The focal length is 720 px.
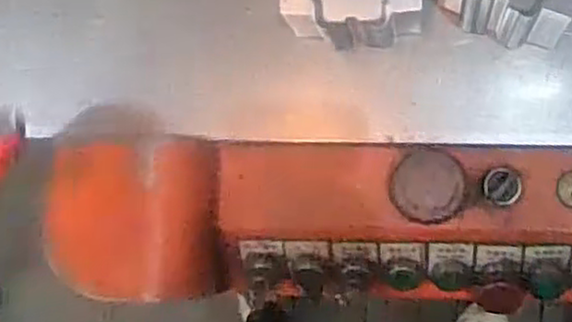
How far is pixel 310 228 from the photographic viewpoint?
609mm

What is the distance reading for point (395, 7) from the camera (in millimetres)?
515

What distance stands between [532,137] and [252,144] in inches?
9.16

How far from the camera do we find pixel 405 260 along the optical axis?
59.4cm

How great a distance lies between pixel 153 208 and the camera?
593 millimetres

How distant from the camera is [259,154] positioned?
60.4 centimetres

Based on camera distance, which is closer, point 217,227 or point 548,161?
point 548,161

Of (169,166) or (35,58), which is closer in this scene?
(169,166)

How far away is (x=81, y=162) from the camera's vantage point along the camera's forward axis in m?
0.602

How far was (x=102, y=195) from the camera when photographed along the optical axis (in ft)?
1.967

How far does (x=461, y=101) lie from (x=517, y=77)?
0.050 m

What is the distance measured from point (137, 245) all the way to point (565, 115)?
1.189 ft

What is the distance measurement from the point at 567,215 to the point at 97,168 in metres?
0.383

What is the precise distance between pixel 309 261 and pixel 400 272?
0.078 meters

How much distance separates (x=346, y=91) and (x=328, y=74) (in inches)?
0.84

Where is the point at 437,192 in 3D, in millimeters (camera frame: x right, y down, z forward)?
(118, 25, 549)

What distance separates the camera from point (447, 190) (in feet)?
1.793

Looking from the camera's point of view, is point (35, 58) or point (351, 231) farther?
point (35, 58)

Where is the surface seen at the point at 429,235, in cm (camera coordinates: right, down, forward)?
(11.7, 6.1, 58.1)

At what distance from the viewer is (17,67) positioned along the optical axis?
0.667 metres

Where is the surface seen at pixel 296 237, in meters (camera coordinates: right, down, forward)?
(0.010, 0.065, 0.613)
